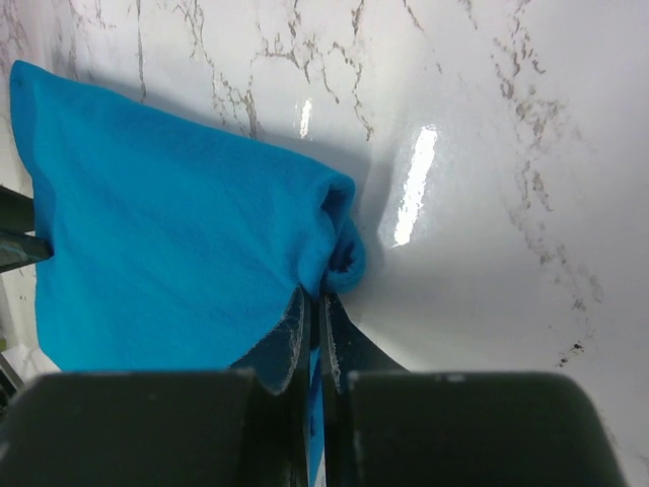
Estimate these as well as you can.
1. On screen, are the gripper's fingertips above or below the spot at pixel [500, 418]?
above
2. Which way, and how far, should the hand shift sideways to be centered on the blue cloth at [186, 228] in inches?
left: 2.2 inches
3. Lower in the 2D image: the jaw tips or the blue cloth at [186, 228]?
the jaw tips
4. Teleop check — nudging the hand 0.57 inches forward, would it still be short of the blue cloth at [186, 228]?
yes
